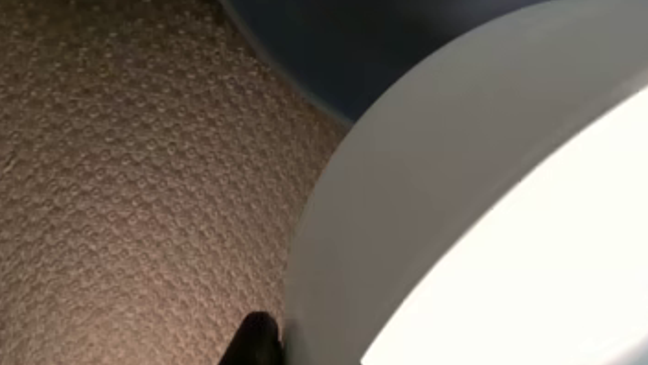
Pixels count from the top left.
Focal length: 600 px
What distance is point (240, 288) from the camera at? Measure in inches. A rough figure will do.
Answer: ~9 inches
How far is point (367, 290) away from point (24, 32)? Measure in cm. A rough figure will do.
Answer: ~15 centimeters
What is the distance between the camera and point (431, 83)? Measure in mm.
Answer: ~88 millimeters
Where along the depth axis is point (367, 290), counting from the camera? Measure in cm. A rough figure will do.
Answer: ~7 centimeters
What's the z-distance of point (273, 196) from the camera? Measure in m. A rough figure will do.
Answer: ~0.21 meters
